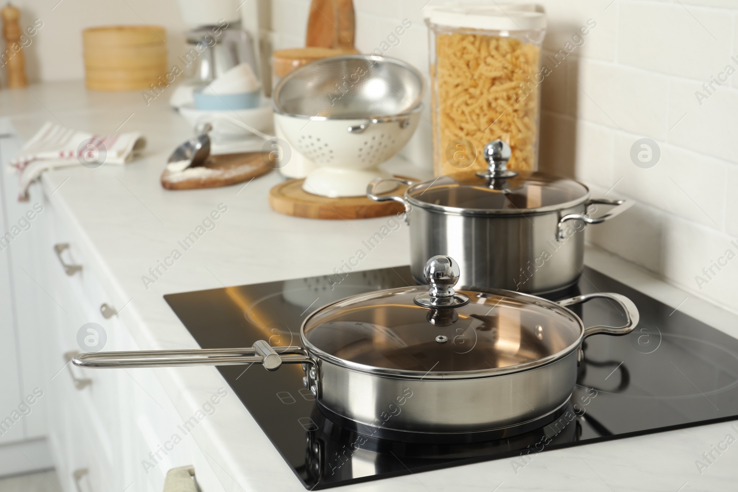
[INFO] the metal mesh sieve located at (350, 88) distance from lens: 5.6ft.
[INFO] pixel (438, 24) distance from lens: 5.0ft.
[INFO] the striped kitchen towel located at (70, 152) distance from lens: 6.2ft.
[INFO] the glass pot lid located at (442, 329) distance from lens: 3.5ft.
